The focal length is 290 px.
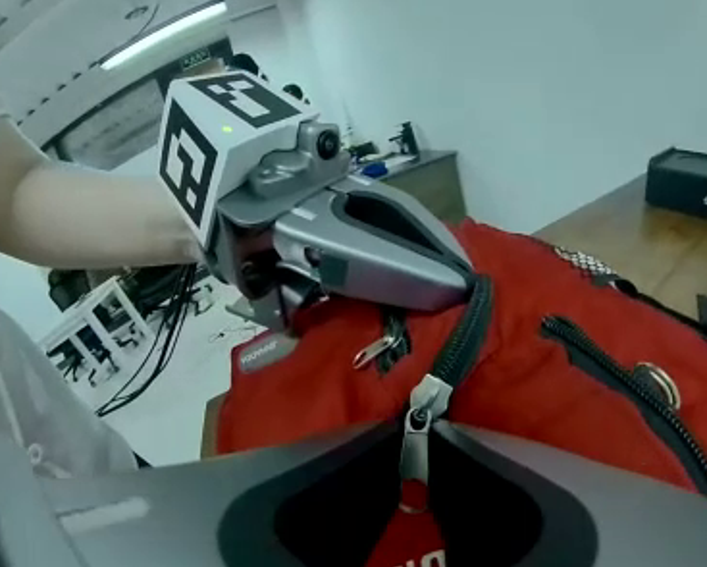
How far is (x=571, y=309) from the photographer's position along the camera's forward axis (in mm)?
126

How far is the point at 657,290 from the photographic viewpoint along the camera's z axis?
0.216m

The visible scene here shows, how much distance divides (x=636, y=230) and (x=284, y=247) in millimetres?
491

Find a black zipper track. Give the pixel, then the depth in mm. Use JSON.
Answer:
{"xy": [465, 332], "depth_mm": 125}

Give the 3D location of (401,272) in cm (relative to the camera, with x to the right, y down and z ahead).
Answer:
(2.2, -0.5, 13.6)

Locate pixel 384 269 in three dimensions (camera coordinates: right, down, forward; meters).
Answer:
(0.014, -0.007, 0.137)

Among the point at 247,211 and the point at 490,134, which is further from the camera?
the point at 490,134

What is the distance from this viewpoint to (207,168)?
133 millimetres

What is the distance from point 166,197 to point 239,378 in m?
0.146

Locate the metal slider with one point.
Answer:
(420,423)

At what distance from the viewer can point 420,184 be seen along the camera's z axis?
1280 mm

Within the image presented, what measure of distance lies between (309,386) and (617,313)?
18.3 cm

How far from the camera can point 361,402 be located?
0.143 m

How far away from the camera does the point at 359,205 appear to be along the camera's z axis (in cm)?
18.0

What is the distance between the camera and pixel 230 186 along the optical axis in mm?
141

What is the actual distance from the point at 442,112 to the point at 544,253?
1.290m

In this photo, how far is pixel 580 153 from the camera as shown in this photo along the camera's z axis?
62.4 cm

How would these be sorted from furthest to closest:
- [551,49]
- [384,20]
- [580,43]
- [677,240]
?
[384,20] → [551,49] → [580,43] → [677,240]

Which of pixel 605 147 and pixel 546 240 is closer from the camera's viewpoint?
pixel 546 240
